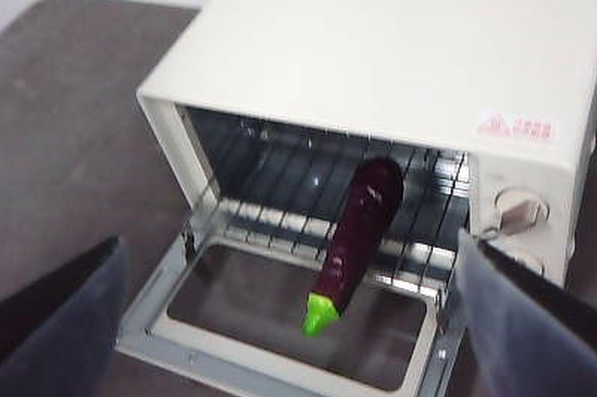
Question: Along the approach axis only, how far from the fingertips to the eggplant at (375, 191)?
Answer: 0.384 meters.

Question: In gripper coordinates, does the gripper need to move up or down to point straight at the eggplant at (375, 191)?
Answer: Down.

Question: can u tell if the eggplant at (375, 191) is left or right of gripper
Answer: Right.

